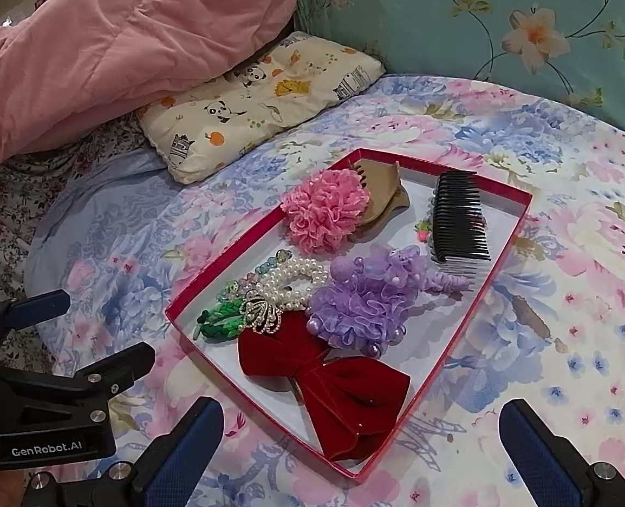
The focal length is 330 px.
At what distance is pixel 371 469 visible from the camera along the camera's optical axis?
15.5 cm

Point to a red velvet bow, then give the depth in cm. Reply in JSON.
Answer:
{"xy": [336, 393], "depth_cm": 19.1}

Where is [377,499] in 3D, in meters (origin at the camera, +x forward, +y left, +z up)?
(0.151, -0.034, -0.141)

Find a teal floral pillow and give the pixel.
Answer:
(542,14)

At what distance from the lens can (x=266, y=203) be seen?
1.294 ft

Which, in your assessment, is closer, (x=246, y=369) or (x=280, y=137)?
(x=246, y=369)

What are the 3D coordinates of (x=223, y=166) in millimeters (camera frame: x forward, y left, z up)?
(512, 144, 141)

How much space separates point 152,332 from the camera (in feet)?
0.975

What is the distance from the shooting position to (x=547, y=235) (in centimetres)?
25.8

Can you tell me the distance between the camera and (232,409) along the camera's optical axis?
21.7 centimetres

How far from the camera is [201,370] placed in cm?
25.2

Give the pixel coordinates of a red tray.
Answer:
(409, 403)

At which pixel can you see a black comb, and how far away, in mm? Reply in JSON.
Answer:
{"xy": [461, 225], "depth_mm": 273}

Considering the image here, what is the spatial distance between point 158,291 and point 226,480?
219 millimetres

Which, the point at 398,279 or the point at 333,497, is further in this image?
the point at 398,279

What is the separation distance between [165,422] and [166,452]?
193 millimetres

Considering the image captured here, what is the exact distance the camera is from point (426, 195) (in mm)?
341

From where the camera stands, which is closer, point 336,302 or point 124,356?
point 124,356

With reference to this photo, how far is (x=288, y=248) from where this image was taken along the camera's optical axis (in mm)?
332

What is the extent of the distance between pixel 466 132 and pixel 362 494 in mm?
449

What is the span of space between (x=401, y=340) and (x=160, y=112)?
54.1cm
